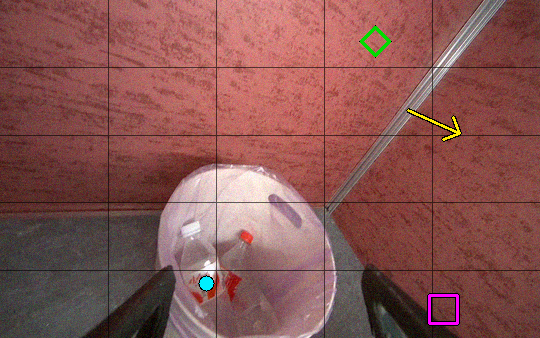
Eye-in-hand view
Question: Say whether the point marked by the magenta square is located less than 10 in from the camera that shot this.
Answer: Nope.

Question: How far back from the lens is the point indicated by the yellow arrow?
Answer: 23.0 in.

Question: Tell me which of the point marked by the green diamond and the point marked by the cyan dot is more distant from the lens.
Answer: The point marked by the green diamond.

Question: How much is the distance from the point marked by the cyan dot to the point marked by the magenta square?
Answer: 28.9 in.

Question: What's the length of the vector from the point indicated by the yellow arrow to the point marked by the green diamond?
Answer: 15.3 in.

